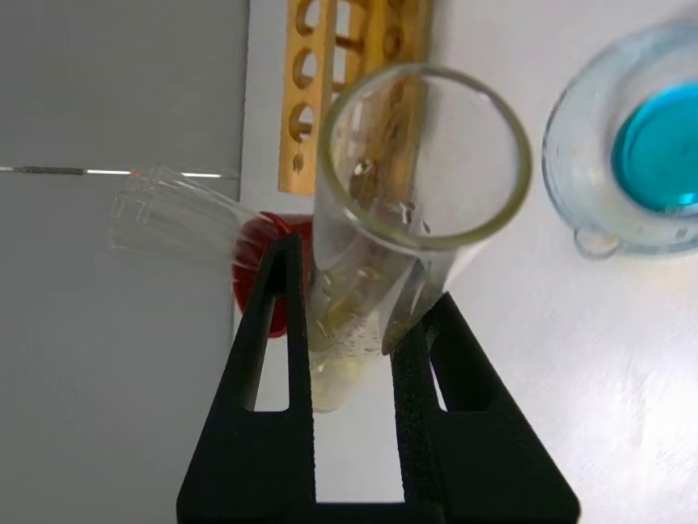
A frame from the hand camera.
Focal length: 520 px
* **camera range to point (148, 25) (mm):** 428
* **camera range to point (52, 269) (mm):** 416
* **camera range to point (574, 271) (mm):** 289
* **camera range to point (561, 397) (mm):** 298
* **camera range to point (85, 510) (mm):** 482
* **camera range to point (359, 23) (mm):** 363
